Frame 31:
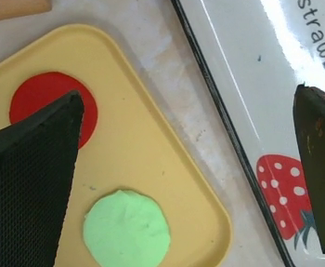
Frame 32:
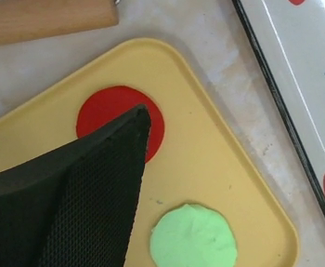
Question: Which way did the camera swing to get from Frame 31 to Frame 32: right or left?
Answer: Left.

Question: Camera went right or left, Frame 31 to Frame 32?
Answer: Left.

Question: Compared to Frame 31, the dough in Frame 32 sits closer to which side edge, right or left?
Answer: Right.

